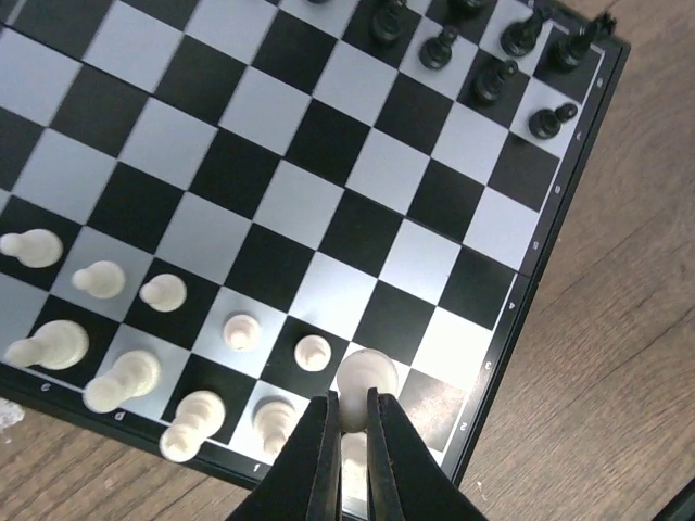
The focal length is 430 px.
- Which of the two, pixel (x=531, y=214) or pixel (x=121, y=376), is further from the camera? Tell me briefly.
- Probably pixel (x=531, y=214).
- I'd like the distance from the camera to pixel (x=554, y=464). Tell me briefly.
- Depth: 22.9 cm.
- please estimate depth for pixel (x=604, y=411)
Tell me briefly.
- Roughly 23.5 cm from the viewpoint.
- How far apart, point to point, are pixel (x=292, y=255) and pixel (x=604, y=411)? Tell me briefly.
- My estimate is 19.3 cm.
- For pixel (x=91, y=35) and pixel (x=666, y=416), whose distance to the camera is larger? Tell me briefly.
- Pixel (x=666, y=416) lies farther out.
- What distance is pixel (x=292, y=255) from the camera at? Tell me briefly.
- 19.3 cm or so.
